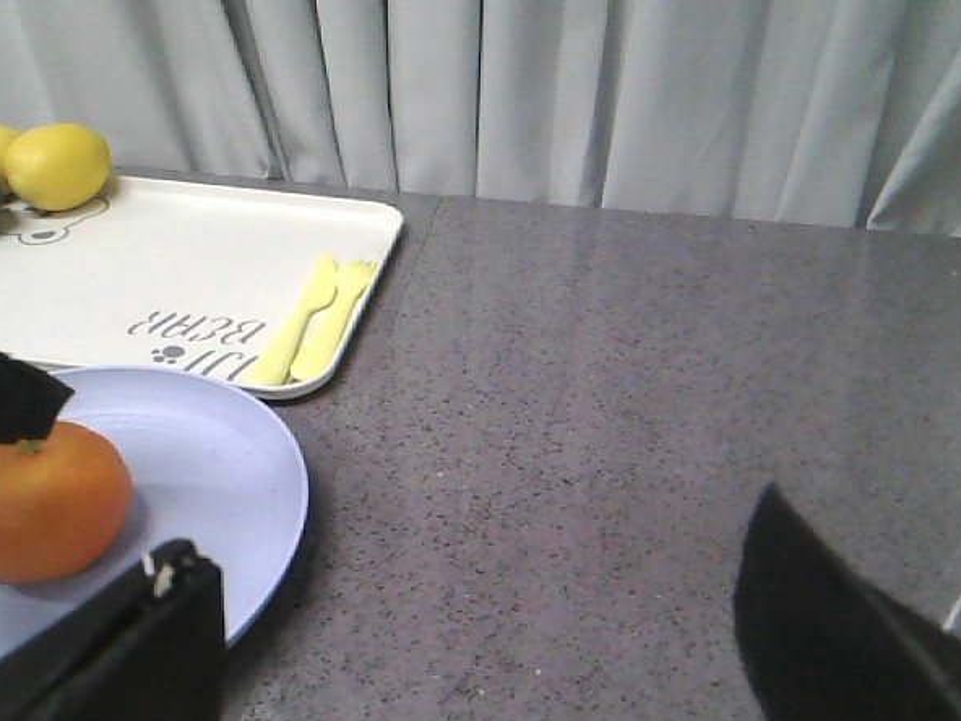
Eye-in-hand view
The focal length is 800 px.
How much more forward travel do the fingers need to be level with the orange seen at (34,510)? No need to be exact.
Around 19 cm.
How far does the orange seen at (34,510) sit to either side of the jaws? No need to be exact.
Left 18 cm.
